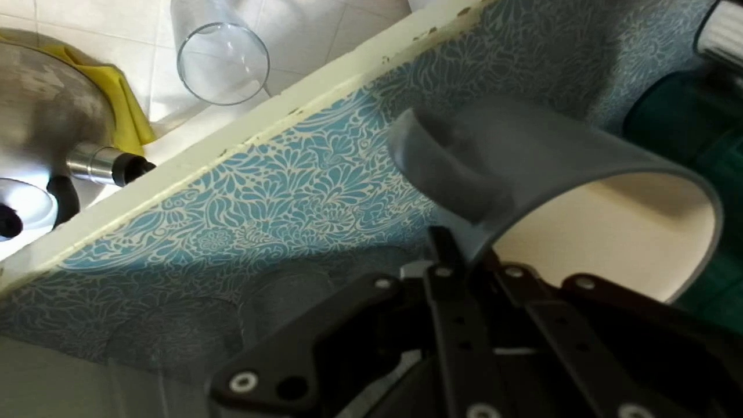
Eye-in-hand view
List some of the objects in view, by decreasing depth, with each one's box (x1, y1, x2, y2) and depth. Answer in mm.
yellow cloth: [34, 45, 157, 156], 540 mm
clear drinking glass: [171, 0, 270, 106], 420 mm
stainless steel kettle: [0, 42, 154, 241], 415 mm
clear drinking glass: [239, 246, 420, 418], 277 mm
clear drinking glass: [105, 297, 243, 418], 271 mm

